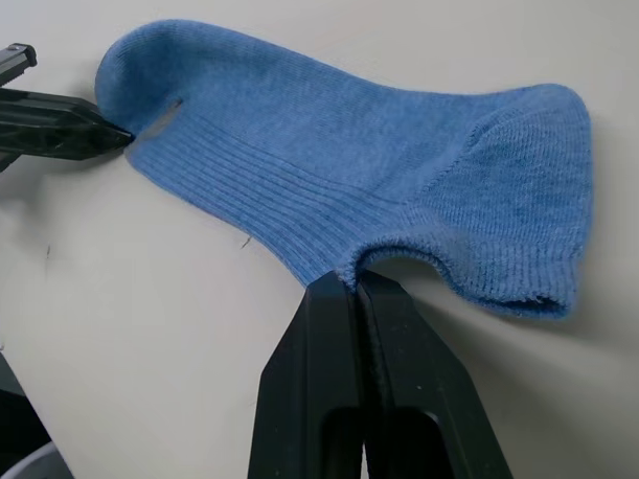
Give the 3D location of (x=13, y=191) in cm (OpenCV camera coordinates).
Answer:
(-19.3, -3.0, 25.2)

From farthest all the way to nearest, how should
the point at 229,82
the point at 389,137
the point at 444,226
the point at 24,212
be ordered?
the point at 24,212 → the point at 229,82 → the point at 389,137 → the point at 444,226

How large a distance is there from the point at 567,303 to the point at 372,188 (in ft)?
0.213

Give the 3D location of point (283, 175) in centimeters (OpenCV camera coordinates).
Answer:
(-1.3, -2.4, 15.4)

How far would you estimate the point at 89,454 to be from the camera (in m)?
0.155

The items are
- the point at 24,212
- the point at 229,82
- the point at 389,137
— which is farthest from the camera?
the point at 24,212

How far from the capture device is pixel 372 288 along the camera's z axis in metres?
0.083

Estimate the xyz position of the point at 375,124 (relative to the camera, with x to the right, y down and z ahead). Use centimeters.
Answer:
(2.0, -4.1, 14.7)

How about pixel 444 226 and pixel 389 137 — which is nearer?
pixel 444 226

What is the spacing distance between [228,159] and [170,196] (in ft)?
0.153

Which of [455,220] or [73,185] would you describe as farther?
[73,185]

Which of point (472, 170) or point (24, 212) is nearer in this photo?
point (472, 170)

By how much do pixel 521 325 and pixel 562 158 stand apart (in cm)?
4.7

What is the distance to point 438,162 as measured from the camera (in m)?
0.128

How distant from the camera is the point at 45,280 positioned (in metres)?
0.207

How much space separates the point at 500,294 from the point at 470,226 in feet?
0.074

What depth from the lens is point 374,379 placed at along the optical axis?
0.065m

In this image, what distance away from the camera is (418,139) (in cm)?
13.7

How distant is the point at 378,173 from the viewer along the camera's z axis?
13.7cm

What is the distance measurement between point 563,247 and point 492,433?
0.059 m

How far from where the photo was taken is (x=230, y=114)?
18.3 cm

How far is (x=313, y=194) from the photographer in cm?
14.3
